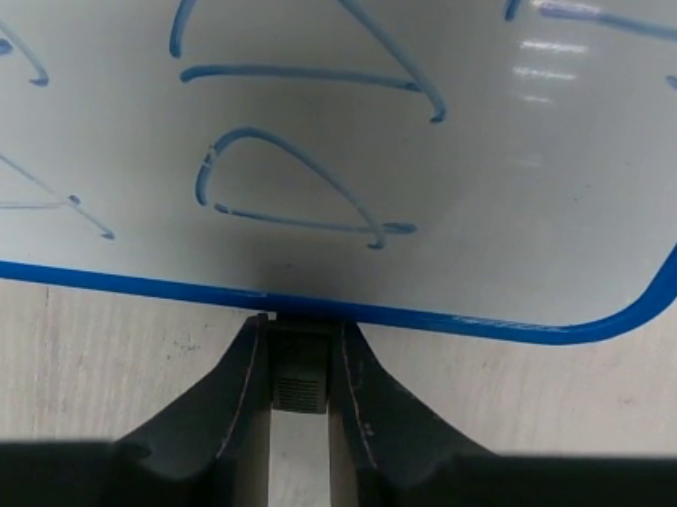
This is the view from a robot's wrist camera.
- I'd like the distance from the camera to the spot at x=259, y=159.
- about 13.7 cm
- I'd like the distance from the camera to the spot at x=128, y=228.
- about 14.6 cm
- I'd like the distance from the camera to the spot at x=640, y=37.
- about 12.2 cm
